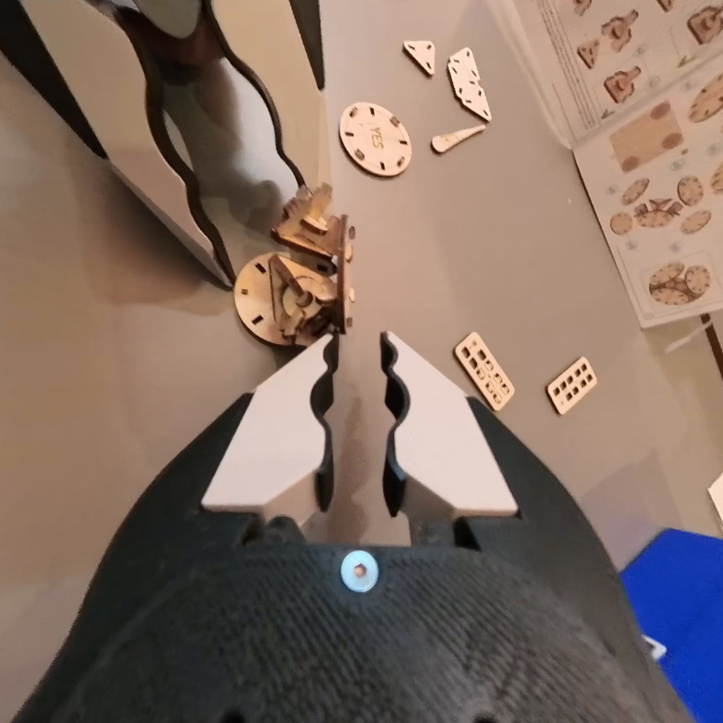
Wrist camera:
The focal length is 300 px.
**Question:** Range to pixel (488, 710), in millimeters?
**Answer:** 37 millimeters

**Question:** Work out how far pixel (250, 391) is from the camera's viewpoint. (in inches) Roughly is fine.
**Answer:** 6 inches

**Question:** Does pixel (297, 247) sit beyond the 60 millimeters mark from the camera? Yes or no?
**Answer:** Yes

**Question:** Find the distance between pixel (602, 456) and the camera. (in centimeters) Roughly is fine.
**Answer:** 24 centimeters

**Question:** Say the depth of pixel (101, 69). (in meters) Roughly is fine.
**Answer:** 0.10 meters

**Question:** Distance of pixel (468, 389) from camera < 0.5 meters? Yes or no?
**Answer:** Yes

